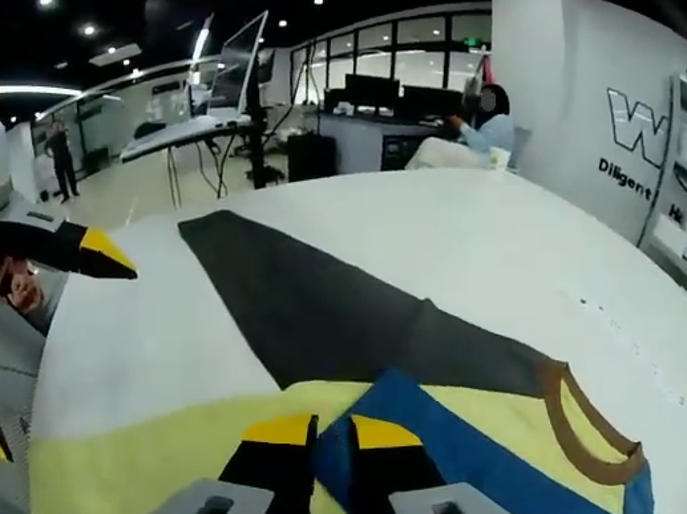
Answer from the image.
**Question:** Please determine whether the spot at pixel (x=407, y=65) is closer to the camera than the spot at pixel (x=552, y=303). (yes/no)
**Answer:** no

**Question:** The spot at pixel (x=472, y=136) and the spot at pixel (x=250, y=258): which one is nearer to the camera?
**Answer:** the spot at pixel (x=250, y=258)

**Question:** Any idea how far the spot at pixel (x=250, y=258) is from the spot at pixel (x=197, y=326)? Report lengths in cm.
**Answer:** 10.6 centimeters

